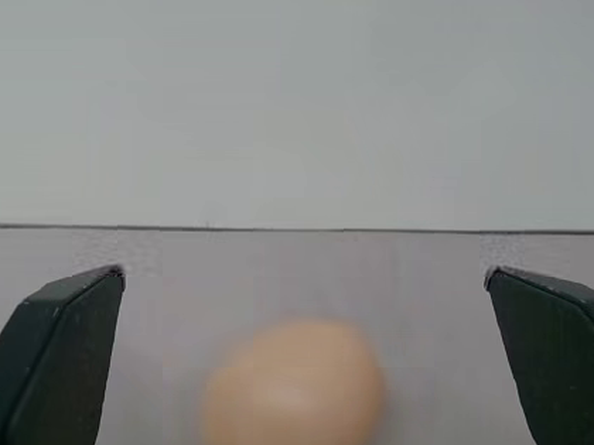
Can you estimate how far point column 545, row 360 is from the egg at column 293, row 408? Reply in plain English.
The Euclidean distance from the egg at column 293, row 408 to point column 545, row 360 measures 6.9 centimeters.
Compared with the egg at column 293, row 408, is point column 19, row 392 closer to the camera? Yes or no?
Yes
Which one is deeper in the image, point column 231, row 297 or point column 532, row 254? Reply in plain English.
Of point column 532, row 254 and point column 231, row 297, the more remote from the camera is point column 532, row 254.
